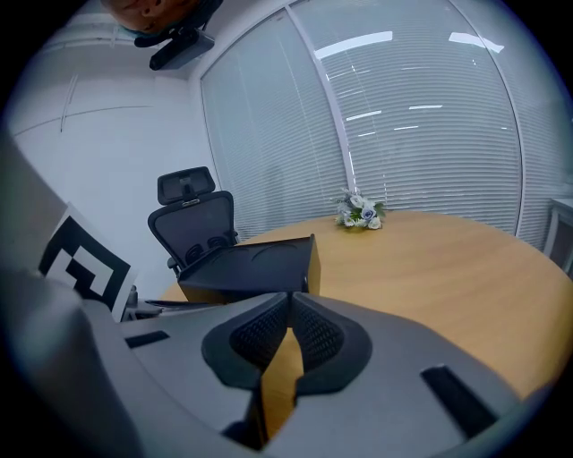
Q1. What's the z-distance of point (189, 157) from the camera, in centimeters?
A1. 95.2 cm.

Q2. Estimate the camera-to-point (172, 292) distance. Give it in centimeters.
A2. 27.0 cm.

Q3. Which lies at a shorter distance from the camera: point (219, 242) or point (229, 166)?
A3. Point (219, 242).

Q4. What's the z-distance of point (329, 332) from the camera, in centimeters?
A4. 6.3 cm.

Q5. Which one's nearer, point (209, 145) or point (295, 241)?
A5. Point (295, 241).

